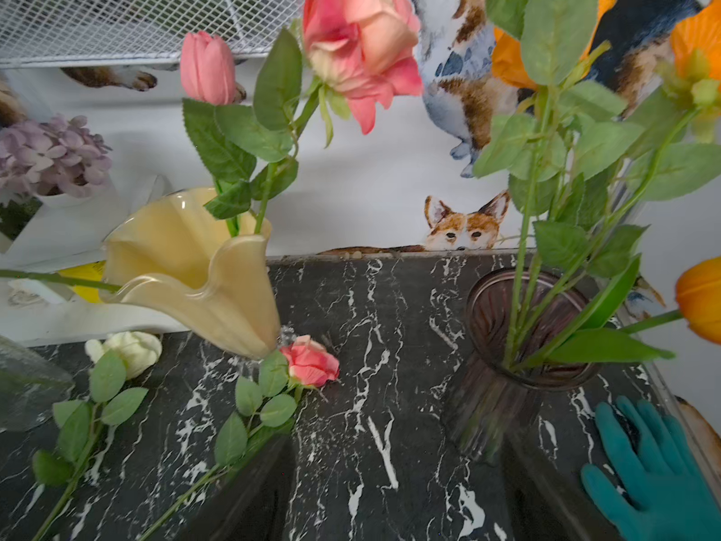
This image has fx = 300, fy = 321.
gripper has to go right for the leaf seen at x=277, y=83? No.
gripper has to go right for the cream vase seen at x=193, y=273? No.
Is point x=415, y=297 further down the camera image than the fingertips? No.
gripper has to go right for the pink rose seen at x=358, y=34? No.
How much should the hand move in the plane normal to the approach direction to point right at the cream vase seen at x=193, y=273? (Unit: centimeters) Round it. 23 to the left / 6 down
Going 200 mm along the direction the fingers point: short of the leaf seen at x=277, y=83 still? No.
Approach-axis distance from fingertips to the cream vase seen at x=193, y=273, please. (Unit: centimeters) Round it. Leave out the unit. 24
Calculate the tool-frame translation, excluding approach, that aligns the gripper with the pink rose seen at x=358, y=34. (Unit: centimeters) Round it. 2 to the left / 12 up
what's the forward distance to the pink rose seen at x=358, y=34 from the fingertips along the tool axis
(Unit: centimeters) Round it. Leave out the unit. 11
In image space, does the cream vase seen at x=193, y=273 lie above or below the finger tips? Above.
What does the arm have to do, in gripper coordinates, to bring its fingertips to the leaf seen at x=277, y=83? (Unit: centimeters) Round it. 7 to the left / 10 up / 13 forward
